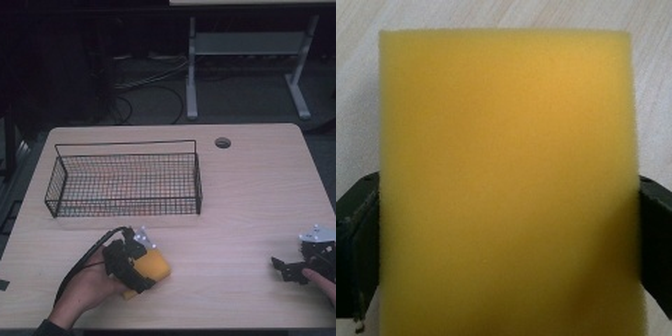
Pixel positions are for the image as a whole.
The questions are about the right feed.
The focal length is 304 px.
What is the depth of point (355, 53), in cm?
11.1
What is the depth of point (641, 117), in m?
0.118
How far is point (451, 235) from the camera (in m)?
0.071
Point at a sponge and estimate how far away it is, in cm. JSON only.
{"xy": [504, 184], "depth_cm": 7.1}
